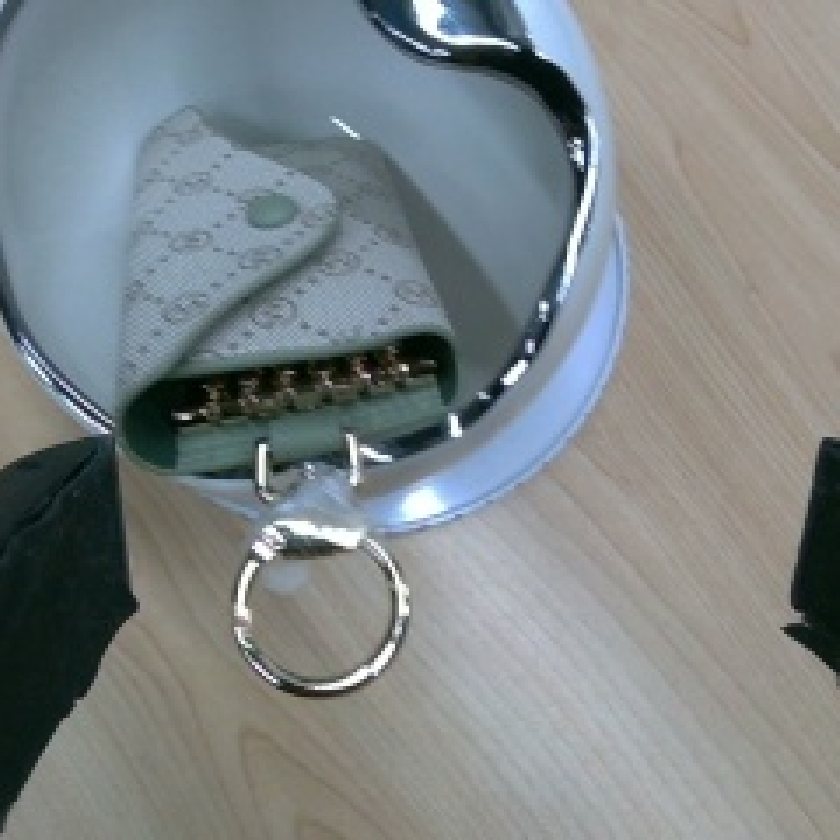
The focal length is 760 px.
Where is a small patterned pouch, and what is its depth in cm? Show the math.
Pixel: (285, 320)
Endpoints: (128, 288), (439, 307)
Span in the image = √((439 − 128)² + (307 − 288)²) = 312 px
Real span ≈ 6.0 cm
Depth = focal length × real span / span in the image = 760 × 6.0 / 312 = 14.6 cm
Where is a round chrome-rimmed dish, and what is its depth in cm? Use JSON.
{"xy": [330, 47], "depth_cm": 19.2}
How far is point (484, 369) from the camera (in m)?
0.141
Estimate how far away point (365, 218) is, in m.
0.165
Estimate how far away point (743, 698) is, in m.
0.226
